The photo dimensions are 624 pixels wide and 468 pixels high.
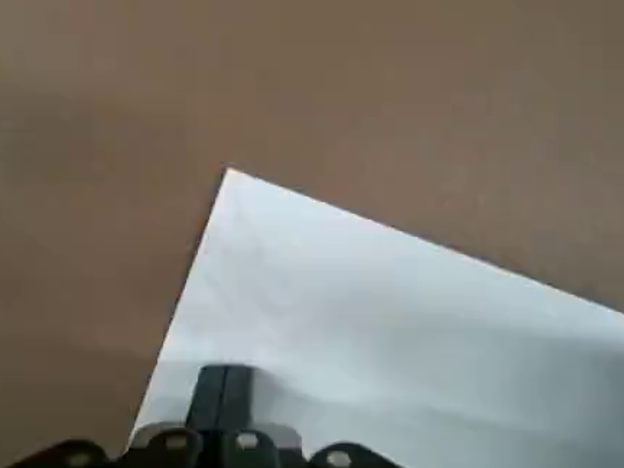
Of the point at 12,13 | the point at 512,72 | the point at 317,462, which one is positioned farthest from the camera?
the point at 512,72

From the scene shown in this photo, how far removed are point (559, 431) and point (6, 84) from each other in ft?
0.586

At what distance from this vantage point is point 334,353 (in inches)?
6.12

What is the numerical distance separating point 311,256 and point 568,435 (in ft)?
0.295

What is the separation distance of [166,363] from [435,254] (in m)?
0.079

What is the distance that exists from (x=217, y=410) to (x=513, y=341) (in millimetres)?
86

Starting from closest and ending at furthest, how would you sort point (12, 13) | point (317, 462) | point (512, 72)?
point (317, 462), point (12, 13), point (512, 72)

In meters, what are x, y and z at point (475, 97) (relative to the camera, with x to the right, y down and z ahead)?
(0.045, -0.038, 0.157)

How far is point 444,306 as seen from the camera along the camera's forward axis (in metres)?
0.159

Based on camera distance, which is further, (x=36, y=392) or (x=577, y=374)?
(x=577, y=374)

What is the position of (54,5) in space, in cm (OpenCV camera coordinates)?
(-6.7, -5.9, 13.7)

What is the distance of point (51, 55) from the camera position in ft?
0.453

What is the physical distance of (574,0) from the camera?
159 mm

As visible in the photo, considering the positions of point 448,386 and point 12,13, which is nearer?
point 12,13

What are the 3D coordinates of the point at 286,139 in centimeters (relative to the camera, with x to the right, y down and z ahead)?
(-0.7, -2.5, 15.0)

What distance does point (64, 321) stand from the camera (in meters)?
0.145

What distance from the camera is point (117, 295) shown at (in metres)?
0.147

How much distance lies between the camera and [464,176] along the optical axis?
15.9cm

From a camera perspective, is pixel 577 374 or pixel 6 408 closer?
pixel 6 408

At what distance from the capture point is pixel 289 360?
0.505 feet

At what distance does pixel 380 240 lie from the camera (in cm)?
15.5

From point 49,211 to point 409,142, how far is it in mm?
98

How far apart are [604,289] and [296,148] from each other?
0.316 ft
